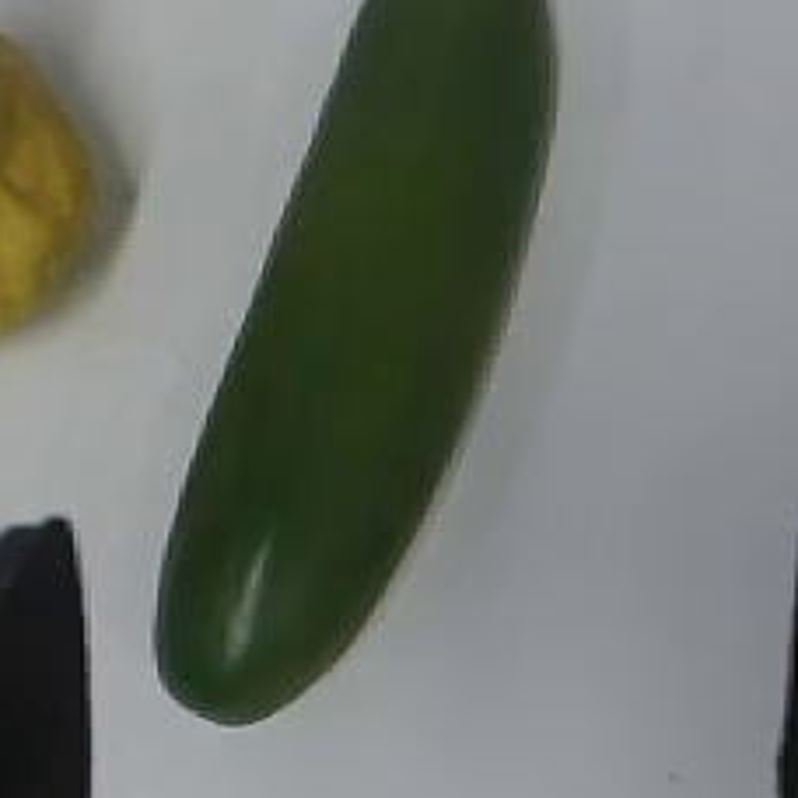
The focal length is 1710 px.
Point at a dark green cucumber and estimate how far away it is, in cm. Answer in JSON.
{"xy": [386, 285], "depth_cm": 32.8}
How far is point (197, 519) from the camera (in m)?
0.319
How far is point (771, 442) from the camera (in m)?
0.347
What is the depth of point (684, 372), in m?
0.355
